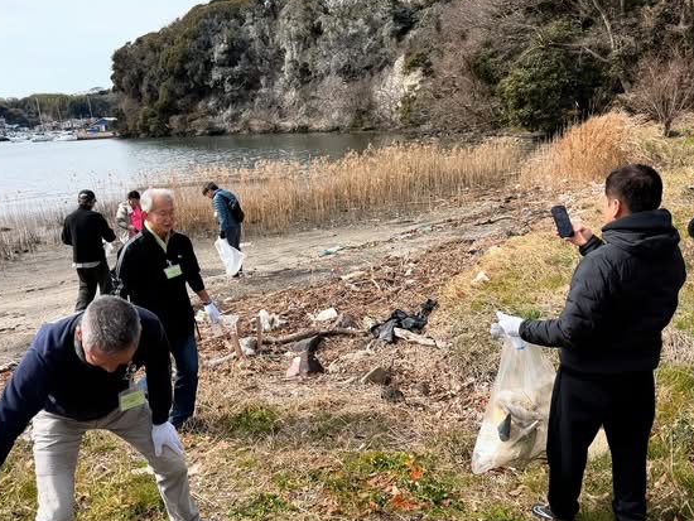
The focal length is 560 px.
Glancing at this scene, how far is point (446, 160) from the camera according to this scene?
15982mm

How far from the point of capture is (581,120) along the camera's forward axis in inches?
951

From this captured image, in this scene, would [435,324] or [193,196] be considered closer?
[435,324]

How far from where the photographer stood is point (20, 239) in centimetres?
1353

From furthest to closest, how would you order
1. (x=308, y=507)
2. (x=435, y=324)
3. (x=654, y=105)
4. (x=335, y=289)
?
(x=654, y=105), (x=335, y=289), (x=435, y=324), (x=308, y=507)

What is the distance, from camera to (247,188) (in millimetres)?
13965

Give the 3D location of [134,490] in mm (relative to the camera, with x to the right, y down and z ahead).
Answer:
(-1222, 1321, 3232)

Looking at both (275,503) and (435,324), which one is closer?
(275,503)

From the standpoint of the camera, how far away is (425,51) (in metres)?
46.3

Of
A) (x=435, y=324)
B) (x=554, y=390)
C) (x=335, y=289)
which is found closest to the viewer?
(x=554, y=390)

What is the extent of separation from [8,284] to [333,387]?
8.63 m

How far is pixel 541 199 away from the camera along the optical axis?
41.2 ft

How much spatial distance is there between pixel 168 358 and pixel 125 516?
1.07 metres

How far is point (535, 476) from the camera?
3.17 meters

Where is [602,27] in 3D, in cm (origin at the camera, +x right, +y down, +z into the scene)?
(1171, -1069, 2601)

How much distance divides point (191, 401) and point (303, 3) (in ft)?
229

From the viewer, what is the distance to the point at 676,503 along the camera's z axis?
2818mm

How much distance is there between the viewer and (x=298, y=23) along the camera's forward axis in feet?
216

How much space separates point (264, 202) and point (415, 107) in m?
28.8

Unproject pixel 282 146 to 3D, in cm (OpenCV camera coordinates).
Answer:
(-505, -884, 4415)

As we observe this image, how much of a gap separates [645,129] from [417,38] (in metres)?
40.6

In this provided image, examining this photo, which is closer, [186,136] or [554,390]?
[554,390]

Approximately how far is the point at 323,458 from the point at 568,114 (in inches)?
953
